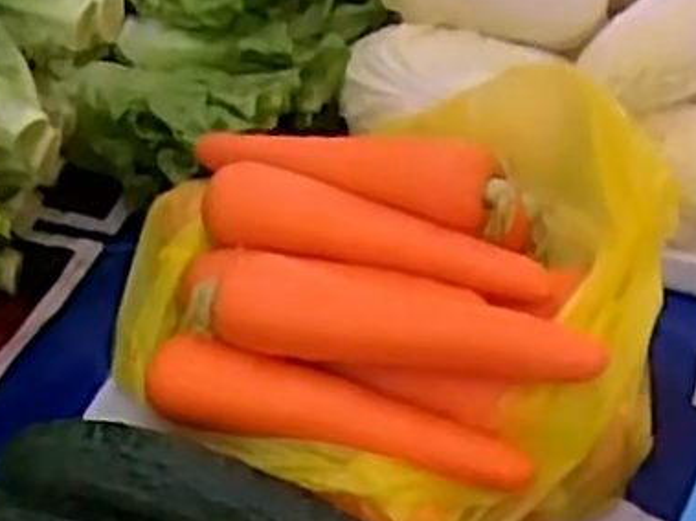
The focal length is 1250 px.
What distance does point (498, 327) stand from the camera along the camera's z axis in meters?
0.644

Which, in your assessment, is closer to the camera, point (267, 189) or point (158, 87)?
point (267, 189)

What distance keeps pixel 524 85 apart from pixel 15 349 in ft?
1.170

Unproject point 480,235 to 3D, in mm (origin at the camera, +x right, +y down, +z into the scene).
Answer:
(74, -13, 713)

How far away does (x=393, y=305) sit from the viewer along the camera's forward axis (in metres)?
0.656

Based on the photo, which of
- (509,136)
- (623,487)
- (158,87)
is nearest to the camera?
(623,487)

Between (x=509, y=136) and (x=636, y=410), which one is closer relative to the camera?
(x=636, y=410)

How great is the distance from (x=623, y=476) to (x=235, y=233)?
0.263m

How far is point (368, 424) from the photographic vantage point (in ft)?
2.182

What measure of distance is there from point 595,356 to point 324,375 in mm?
144

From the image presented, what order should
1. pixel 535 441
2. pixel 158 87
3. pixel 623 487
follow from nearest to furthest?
pixel 535 441 < pixel 623 487 < pixel 158 87

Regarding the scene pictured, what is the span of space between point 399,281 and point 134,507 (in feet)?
0.623

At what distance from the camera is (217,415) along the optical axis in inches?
26.75

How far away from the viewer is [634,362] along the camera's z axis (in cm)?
69.0

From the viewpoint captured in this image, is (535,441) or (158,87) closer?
(535,441)

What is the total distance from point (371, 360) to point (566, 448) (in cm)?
11.1

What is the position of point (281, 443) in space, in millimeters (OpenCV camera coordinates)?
(-36, 99, 675)

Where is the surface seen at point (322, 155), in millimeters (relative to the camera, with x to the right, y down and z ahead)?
(-16, -63, 754)

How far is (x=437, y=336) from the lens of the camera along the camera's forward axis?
0.645 metres

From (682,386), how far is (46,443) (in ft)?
1.365

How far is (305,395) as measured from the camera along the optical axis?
67.2 centimetres

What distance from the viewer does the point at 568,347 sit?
63.5 cm

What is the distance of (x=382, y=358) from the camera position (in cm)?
66.1
